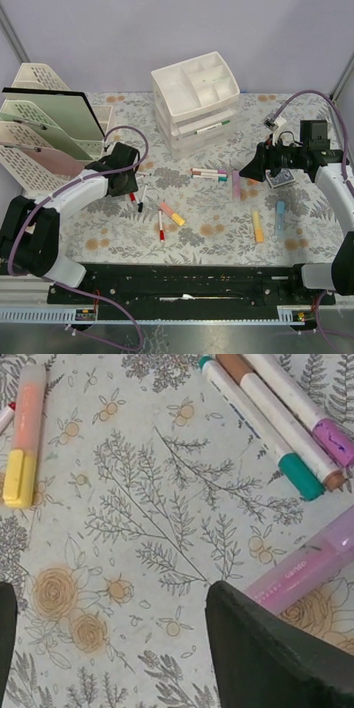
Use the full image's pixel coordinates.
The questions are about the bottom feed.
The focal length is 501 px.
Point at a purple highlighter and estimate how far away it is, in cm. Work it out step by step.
Position in the image: (335, 543)
Edge pixels: (317, 533), (343, 567)
Apparent span = √((343 - 317)² + (567 - 533)²) = 43 px
Actual span ≈ 2.3 cm
Distance from the camera = focal length · actual span / apparent span = 501 · 2.3 / 43 = 26.8 cm
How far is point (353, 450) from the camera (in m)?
0.286
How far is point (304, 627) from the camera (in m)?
0.293
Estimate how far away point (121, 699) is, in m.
0.339
